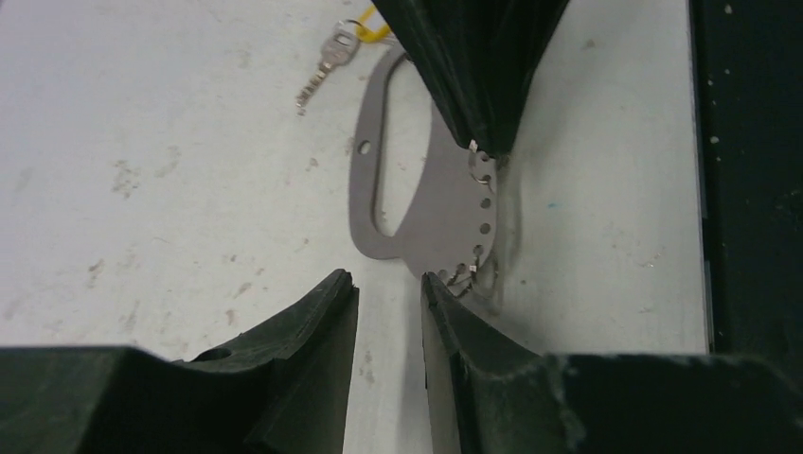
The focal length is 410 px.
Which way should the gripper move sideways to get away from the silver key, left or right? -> right
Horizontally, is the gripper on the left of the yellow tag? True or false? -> false
